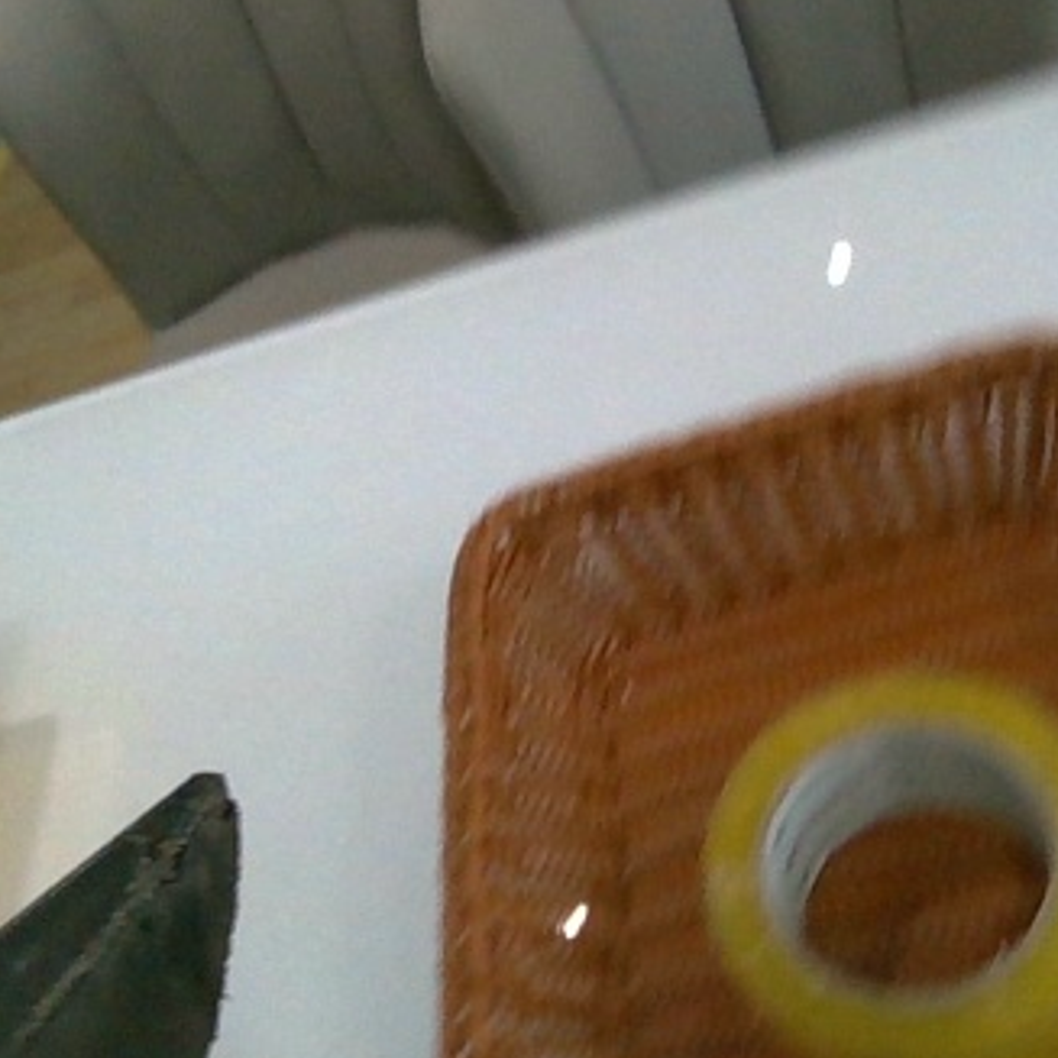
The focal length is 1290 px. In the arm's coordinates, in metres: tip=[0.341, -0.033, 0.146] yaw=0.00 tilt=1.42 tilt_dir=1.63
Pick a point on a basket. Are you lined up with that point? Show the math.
Basket: pixel (554, 807)
Going straight down, the gripper lands: below the picture
Offset right in the picture ≈ -0.115 m
Offset up in the picture ≈ 0.208 m
Picture right, in the arm's axes = (cos(yaw), sin(yaw)) = (cos(0.00), sin(0.00)) = (1.000, 0.000)
Picture up, in the arm's axes = (-sin(yaw), cos(yaw)) = (0.000, 1.000)
Move = offset right × picture right + offset up × picture up = -0.115 × (1.000, 0.000) + 0.208 × (0.000, 1.000) = (-0.115, 0.208) m
Goal = tip + move = (0.341, -0.033) + (-0.115, 0.208) = (0.226, 0.175) m
Distance to move = √((-0.115)² + 0.208²) = 0.238 m
Lined up (within 0.02 m)? 0.238 ≥ 0.02, so no
